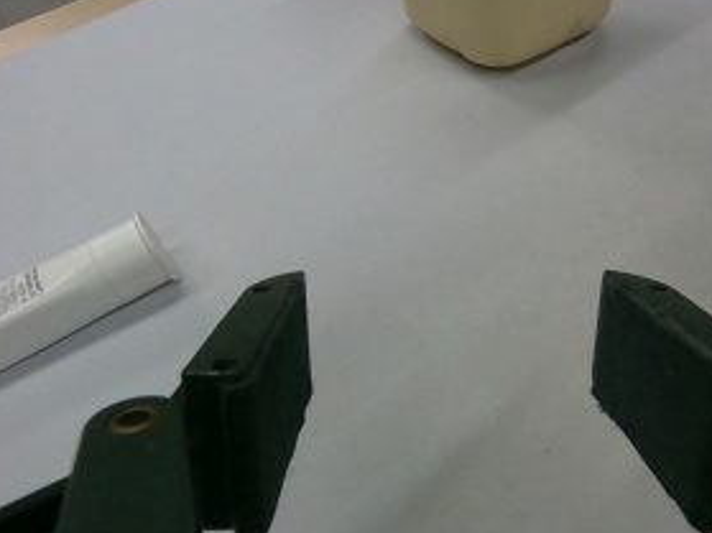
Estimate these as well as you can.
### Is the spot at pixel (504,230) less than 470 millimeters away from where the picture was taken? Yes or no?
Yes.

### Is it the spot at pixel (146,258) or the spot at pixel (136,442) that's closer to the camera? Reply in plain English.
Depth-wise, of the spot at pixel (146,258) and the spot at pixel (136,442), the nearer is the spot at pixel (136,442).

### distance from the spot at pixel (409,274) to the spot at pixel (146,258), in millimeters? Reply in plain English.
As the crow flies, the spot at pixel (409,274) to the spot at pixel (146,258) is 87 millimeters.

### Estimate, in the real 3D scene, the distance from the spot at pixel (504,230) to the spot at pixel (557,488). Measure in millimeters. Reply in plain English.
The spot at pixel (557,488) lies at a distance from the spot at pixel (504,230) of about 91 millimeters.

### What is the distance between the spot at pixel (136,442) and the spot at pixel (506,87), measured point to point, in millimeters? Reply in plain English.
The spot at pixel (136,442) and the spot at pixel (506,87) are 229 millimeters apart.

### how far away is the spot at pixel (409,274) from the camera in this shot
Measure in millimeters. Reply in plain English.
The spot at pixel (409,274) appears at a camera distance of 190 millimeters.

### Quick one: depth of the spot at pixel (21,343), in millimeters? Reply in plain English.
The camera is separated from the spot at pixel (21,343) by 186 millimeters.

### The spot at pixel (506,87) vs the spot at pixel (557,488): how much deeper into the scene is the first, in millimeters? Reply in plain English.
With the spot at pixel (557,488) set to zero depth, the spot at pixel (506,87) sits at 111 millimeters.

